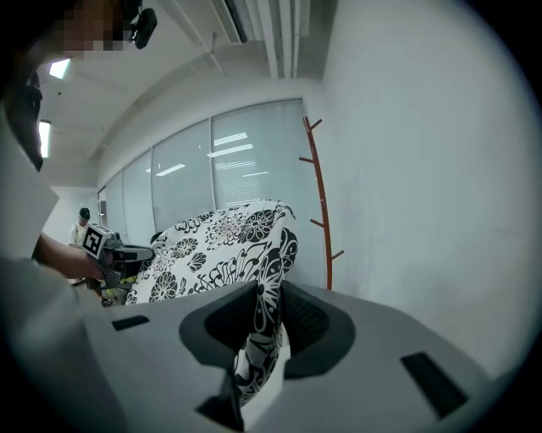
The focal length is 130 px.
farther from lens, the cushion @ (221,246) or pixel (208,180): Pixel (208,180).
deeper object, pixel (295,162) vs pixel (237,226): Pixel (295,162).
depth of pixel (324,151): 1.21 metres.
